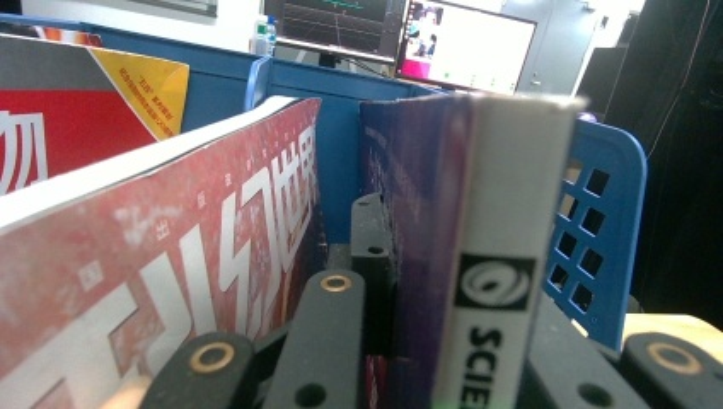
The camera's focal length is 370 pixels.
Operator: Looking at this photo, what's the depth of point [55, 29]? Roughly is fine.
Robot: roughly 144 mm
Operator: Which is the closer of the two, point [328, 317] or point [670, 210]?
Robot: point [328, 317]
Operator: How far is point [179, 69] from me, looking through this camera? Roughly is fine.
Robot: roughly 179 mm
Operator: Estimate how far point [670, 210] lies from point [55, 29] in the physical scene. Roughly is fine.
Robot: roughly 1762 mm
